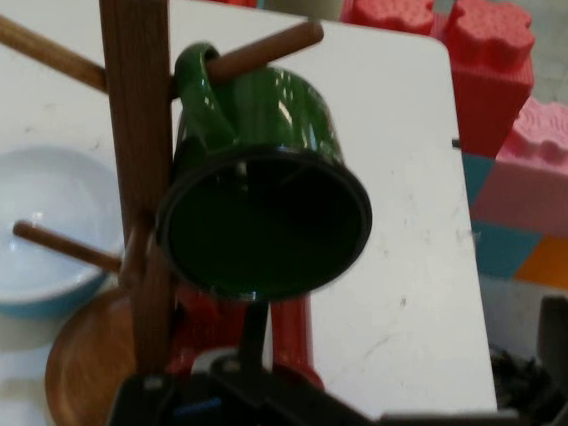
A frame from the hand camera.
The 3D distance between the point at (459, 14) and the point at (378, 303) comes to 22 inches.
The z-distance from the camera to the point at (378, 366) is 18 inches.
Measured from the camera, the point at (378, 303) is 20 inches away.
